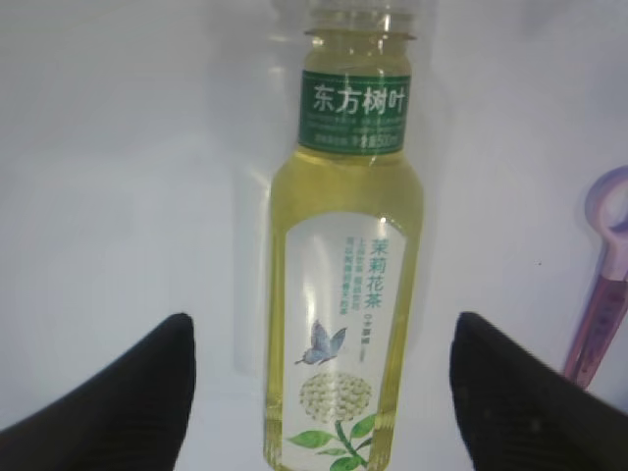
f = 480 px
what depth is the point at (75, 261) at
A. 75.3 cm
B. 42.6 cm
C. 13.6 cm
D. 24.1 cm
D. 24.1 cm
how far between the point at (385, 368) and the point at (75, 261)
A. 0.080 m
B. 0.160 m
B. 0.160 m
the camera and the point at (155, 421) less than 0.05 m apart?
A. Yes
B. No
B. No
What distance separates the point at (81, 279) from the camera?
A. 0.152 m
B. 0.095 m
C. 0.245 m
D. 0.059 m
C. 0.245 m
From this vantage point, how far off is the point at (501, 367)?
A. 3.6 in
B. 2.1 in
A. 3.6 in
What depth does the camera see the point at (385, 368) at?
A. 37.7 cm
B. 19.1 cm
B. 19.1 cm
